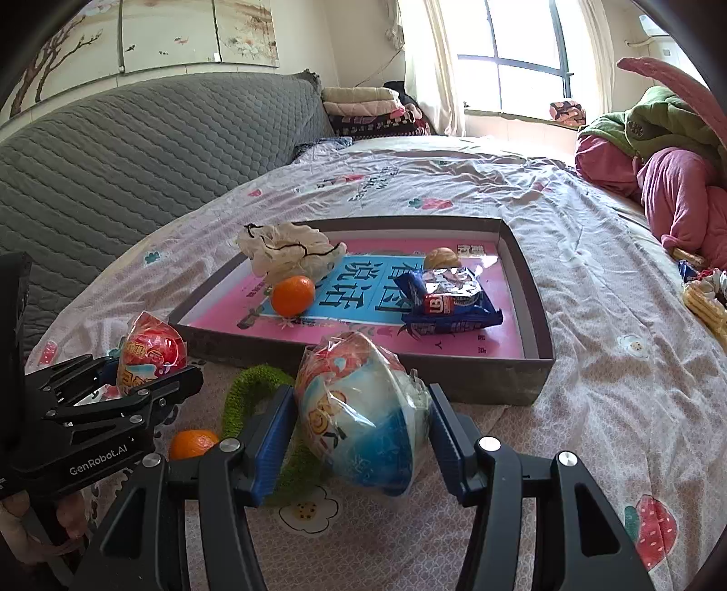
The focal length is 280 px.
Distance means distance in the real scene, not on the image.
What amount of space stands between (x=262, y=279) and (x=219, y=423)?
0.610 feet

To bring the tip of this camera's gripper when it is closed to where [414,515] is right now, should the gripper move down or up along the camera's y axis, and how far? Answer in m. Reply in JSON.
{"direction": "down", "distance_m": 0.059}

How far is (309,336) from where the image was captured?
0.21m

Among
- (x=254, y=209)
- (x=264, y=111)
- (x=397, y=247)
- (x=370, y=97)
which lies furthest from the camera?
(x=370, y=97)

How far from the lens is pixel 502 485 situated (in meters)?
0.06

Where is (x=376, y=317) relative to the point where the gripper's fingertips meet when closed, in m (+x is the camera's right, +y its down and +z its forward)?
(0.011, -0.037, 0.090)

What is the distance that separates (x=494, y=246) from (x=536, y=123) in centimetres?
282.3

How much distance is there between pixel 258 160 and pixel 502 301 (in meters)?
1.19

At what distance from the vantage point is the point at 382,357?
0.10m

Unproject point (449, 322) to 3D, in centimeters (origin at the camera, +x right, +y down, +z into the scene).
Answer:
(5.9, 0.2, 18.1)

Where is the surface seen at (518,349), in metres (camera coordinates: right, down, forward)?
(0.105, 0.021, 0.165)

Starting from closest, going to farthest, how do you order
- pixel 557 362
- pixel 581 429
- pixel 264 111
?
pixel 581 429, pixel 557 362, pixel 264 111

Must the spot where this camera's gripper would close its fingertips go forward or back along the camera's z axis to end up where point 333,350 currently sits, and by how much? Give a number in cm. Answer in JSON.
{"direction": "back", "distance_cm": 2.3}

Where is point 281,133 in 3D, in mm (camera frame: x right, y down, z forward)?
(-394, -917, 1125)

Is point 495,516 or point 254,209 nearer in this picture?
point 495,516

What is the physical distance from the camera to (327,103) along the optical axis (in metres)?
1.49

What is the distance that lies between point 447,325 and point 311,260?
0.466ft

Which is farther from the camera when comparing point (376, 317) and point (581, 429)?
point (376, 317)

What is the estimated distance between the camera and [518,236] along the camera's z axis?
0.31 m

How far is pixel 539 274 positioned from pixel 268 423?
10.85 inches

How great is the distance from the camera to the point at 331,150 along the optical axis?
0.99 meters

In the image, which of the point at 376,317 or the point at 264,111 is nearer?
the point at 376,317

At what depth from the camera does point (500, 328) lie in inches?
7.24

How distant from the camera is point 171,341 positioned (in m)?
0.15

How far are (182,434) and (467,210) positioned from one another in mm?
460

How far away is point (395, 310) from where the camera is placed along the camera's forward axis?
22.4 cm

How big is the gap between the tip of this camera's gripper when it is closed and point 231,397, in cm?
8.5
